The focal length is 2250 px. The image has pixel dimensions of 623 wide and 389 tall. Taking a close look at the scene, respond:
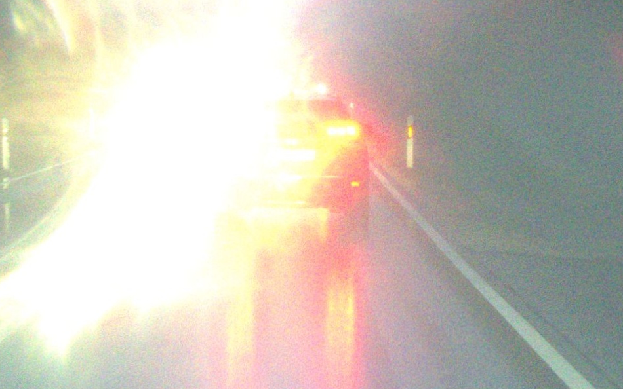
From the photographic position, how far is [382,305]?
24.1m

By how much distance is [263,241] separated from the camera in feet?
79.1

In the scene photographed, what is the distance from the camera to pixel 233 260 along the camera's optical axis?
78.5 ft

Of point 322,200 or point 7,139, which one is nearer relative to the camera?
point 322,200

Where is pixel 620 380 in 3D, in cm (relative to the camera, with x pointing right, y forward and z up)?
(162, 1183, -97)

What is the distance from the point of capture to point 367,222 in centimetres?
2404

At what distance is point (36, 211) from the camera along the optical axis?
45.9 meters

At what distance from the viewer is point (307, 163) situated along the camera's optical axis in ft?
78.7

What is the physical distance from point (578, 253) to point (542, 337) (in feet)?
30.1

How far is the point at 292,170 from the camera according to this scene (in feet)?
78.5

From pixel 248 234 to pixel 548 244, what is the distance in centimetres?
320

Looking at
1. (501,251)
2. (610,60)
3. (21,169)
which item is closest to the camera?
(501,251)

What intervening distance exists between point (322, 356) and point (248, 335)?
0.83 m

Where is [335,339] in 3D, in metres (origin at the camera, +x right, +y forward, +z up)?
(0.26, 24.10, -1.54)

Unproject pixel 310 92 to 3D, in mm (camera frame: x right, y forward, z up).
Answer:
(-11, 24020, 1087)

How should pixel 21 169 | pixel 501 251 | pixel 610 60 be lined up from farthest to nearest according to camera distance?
pixel 610 60, pixel 21 169, pixel 501 251

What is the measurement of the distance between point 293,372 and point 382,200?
2.06 metres

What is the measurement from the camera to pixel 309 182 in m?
24.0

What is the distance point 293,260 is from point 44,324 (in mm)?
9274

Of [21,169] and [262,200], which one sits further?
[21,169]

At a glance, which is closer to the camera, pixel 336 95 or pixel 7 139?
pixel 336 95

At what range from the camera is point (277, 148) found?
23963mm

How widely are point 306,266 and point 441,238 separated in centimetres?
147
